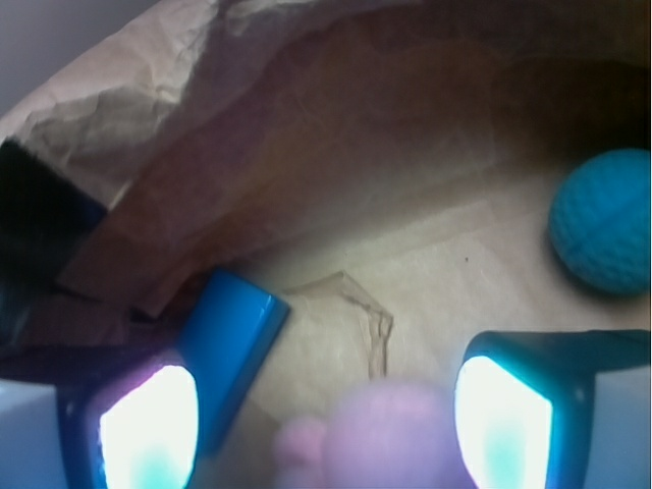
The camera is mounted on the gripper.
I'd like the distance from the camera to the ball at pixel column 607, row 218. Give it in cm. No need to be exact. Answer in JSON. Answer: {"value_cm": 9}
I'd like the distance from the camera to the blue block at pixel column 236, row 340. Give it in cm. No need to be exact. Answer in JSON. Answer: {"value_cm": 13}
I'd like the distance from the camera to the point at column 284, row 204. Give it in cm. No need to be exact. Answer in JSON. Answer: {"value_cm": 14}
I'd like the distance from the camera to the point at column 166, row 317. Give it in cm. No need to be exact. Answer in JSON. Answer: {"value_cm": 14}
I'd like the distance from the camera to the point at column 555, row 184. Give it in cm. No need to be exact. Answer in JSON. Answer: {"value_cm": 12}
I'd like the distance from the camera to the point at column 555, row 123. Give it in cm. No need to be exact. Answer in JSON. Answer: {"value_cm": 11}
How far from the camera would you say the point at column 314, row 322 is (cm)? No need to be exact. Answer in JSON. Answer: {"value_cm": 14}
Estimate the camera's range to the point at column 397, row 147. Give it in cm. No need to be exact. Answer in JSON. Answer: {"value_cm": 12}
